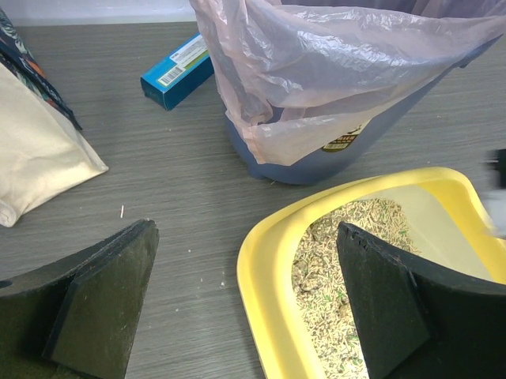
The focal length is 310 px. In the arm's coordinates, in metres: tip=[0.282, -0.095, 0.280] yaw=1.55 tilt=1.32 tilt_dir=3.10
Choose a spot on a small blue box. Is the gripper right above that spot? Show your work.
Small blue box: at (185, 69)
Going straight down, the gripper lands at: (226, 294)
Gap right in the picture ~ -0.075 m
Gap up in the picture ~ 0.316 m
Picture right, in the arm's axes = (cos(yaw), sin(yaw)) = (cos(1.55), sin(1.55)) = (0.021, 1.000)
Picture up, in the arm's axes = (-sin(yaw), cos(yaw)) = (-1.000, 0.021)
Move = gap right * picture right + gap up * picture up = -0.075 * (0.021, 1.000) + 0.316 * (-1.000, 0.021) = (-0.318, -0.068) m
Goal = tip + move = (0.282, -0.095) + (-0.318, -0.068) = (-0.036, -0.163) m
Distance to move = sqrt((-0.318)**2 + (-0.068)**2) = 0.325 m
Lined up (within 0.02 m)? 0.325 >= 0.02, so no
